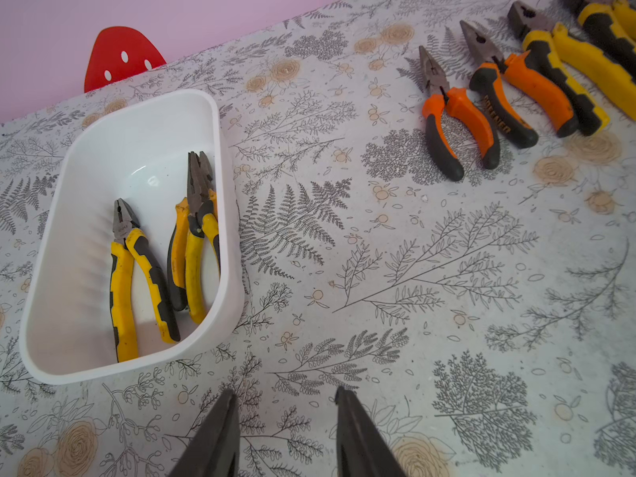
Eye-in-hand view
1. The orange-handled pliers near (450, 100) doesn't move. Which way, right or left, does the white storage box near (127, 158) need to travel in the image to reach it?
Right
2. Should the gripper move down or up in the image if it needs to close in on the white storage box near (127, 158)?
Up
3. Would the fingertips stop short of the orange-handled pliers near (450, 100) with the gripper advancing 49cm? Return a boolean.
False
